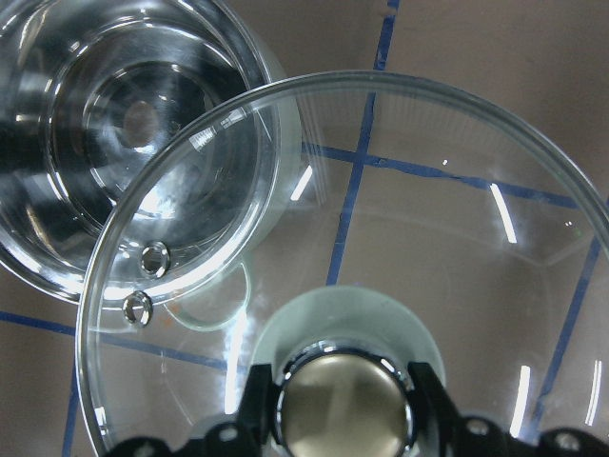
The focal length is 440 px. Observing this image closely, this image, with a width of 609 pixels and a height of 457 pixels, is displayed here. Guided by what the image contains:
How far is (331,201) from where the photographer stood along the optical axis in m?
0.417

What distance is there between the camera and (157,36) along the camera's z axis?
14.03 inches

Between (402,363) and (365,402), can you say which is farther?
(402,363)

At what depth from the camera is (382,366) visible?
0.134 meters

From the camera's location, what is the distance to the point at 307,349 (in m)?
0.140

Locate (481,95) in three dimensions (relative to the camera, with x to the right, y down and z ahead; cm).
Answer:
(15.5, -11.7, 39.6)

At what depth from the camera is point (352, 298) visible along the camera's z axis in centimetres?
16.0

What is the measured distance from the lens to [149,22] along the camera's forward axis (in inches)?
13.66

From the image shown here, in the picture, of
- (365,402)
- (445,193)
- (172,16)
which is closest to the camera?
(365,402)

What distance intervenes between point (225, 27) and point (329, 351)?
0.758 feet

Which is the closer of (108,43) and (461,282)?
(108,43)

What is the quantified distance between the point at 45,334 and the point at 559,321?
1.727ft

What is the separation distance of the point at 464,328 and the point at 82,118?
0.404 metres

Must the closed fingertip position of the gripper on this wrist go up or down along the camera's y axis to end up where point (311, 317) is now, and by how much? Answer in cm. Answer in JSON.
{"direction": "up", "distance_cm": 2.8}

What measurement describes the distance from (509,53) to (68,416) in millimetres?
578

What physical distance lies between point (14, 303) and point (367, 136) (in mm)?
404

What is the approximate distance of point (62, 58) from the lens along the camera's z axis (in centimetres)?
35.4

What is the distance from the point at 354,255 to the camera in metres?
0.429

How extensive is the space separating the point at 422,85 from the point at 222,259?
0.609ft

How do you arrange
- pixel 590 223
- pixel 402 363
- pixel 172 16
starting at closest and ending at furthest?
pixel 402 363 < pixel 590 223 < pixel 172 16

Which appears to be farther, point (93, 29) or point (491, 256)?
point (491, 256)

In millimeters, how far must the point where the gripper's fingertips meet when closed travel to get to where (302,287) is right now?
239

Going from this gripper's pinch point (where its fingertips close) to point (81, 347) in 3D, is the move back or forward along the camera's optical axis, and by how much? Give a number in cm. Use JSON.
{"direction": "forward", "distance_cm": 4.1}

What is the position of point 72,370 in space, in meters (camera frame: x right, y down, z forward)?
(-0.255, 0.156, 0.471)

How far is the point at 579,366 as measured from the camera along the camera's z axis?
432 mm

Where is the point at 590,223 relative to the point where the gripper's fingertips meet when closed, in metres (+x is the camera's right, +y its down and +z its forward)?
(0.108, -0.061, 0.027)

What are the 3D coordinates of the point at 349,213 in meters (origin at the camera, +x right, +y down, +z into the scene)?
(0.038, -0.011, 0.423)
